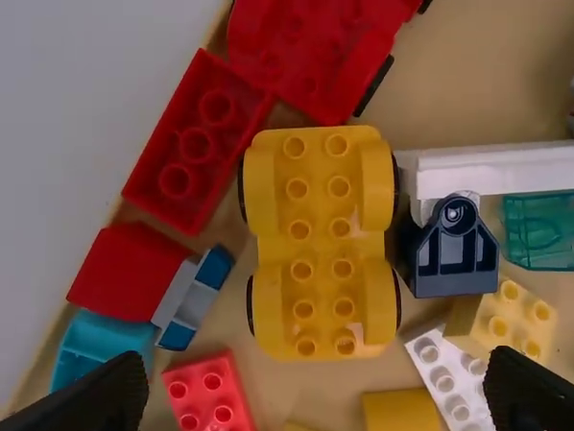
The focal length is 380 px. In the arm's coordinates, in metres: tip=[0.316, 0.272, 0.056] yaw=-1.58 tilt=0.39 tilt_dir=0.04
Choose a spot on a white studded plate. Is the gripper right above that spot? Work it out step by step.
White studded plate: at (451, 385)
Where the gripper would land: (319, 308)
Offset right in the image: about 0.061 m
Offset up in the image: about -0.042 m
Image right, in the arm's axes = (cos(yaw), sin(yaw)) = (cos(-1.58), sin(-1.58)) = (-0.009, -1.000)
Image up, in the arm's axes = (-sin(yaw), cos(yaw)) = (1.000, -0.009)
Move = offset right * image right + offset up * image up = 0.061 * (-0.009, -1.000) + (-0.042) * (1.000, -0.009) = (-0.043, -0.061) m
Goal = tip + move = (0.316, 0.272) + (-0.043, -0.061) = (0.273, 0.211) m
Length of the move = sqrt((-0.043)^2 + (-0.061)^2) = 0.075 m
Lined up (within 0.02 m)? 0.075 >= 0.02, so no
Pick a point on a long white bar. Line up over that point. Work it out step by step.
Long white bar: at (509, 172)
Where the gripper would land: (319, 308)
Offset right in the image: about 0.068 m
Offset up in the image: about 0.054 m
Image right, in the arm's axes = (cos(yaw), sin(yaw)) = (cos(-1.58), sin(-1.58)) = (-0.009, -1.000)
Image up, in the arm's axes = (-sin(yaw), cos(yaw)) = (1.000, -0.009)
Move = offset right * image right + offset up * image up = 0.068 * (-0.009, -1.000) + 0.054 * (1.000, -0.009) = (0.053, -0.068) m
Goal = tip + move = (0.316, 0.272) + (0.053, -0.068) = (0.369, 0.204) m
Length of the move = sqrt(0.053^2 + (-0.068)^2) = 0.086 m
Lined up to begin with (within 0.02 m)? 0.086 >= 0.02, so no
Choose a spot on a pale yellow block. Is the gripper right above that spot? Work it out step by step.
Pale yellow block: at (509, 322)
Where the gripper would land: (319, 308)
Offset right in the image: about 0.078 m
Offset up in the image: about -0.006 m
Image right, in the arm's axes = (cos(yaw), sin(yaw)) = (cos(-1.58), sin(-1.58)) = (-0.009, -1.000)
Image up, in the arm's axes = (-sin(yaw), cos(yaw)) = (1.000, -0.009)
Move = offset right * image right + offset up * image up = 0.078 * (-0.009, -1.000) + (-0.006) * (1.000, -0.009) = (-0.007, -0.078) m
Goal = tip + move = (0.316, 0.272) + (-0.007, -0.078) = (0.309, 0.194) m
Length of the move = sqrt((-0.007)^2 + (-0.078)^2) = 0.078 m
Lined up (within 0.02 m)? 0.078 >= 0.02, so no
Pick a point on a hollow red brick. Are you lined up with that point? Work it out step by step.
Hollow red brick: at (197, 144)
Where the gripper would land: (319, 308)
Offset right in the image: about -0.050 m
Offset up in the image: about 0.067 m
Image right, in the arm's axes = (cos(yaw), sin(yaw)) = (cos(-1.58), sin(-1.58)) = (-0.009, -1.000)
Image up, in the arm's axes = (-sin(yaw), cos(yaw)) = (1.000, -0.009)
Move = offset right * image right + offset up * image up = -0.050 * (-0.009, -1.000) + 0.067 * (1.000, -0.009) = (0.067, 0.049) m
Goal = tip + move = (0.316, 0.272) + (0.067, 0.049) = (0.383, 0.321) m
Length of the move = sqrt(0.067^2 + 0.049^2) = 0.083 m
Lined up (within 0.02 m)? 0.083 >= 0.02, so no
